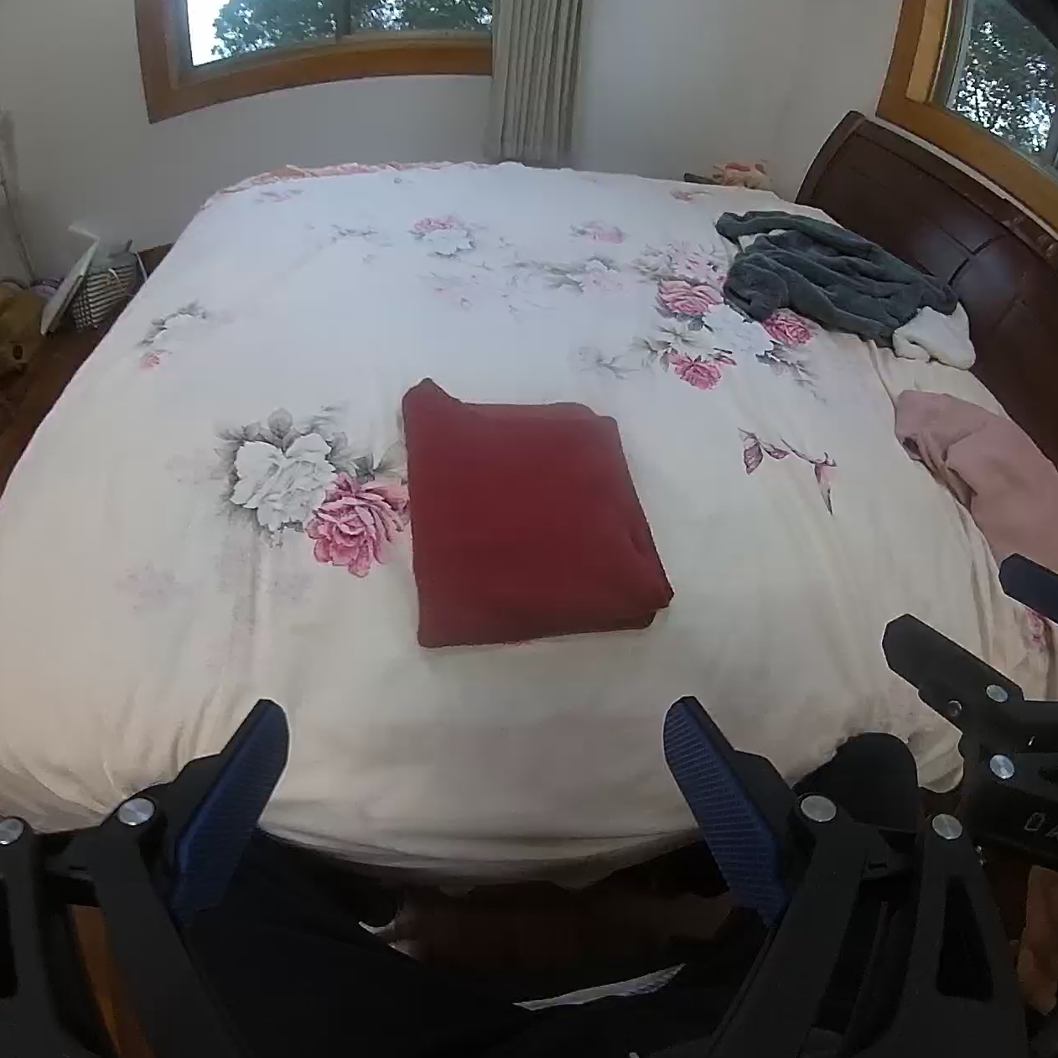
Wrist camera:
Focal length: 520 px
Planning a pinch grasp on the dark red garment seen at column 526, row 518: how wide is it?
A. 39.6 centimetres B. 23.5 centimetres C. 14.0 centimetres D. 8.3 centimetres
B. 23.5 centimetres
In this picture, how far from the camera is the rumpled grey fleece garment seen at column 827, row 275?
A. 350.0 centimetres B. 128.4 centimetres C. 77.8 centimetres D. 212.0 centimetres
C. 77.8 centimetres
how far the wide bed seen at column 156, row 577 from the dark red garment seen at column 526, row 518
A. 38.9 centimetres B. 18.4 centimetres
A. 38.9 centimetres
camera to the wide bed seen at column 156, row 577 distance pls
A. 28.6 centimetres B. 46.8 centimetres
B. 46.8 centimetres
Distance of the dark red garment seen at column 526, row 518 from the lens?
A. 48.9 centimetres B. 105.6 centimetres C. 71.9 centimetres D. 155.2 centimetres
A. 48.9 centimetres
